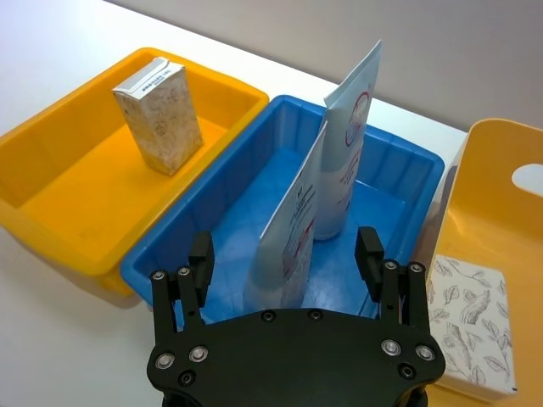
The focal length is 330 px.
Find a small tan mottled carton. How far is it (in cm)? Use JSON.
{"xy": [159, 114], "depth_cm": 30.3}
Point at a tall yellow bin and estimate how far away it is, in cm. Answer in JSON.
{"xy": [501, 195], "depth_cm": 30.9}
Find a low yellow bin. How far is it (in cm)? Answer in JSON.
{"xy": [67, 204], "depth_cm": 33.6}
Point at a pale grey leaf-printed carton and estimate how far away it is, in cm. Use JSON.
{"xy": [467, 326], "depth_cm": 25.2}
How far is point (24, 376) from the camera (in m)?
0.254
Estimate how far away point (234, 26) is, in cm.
49.3
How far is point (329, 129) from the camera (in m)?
0.194
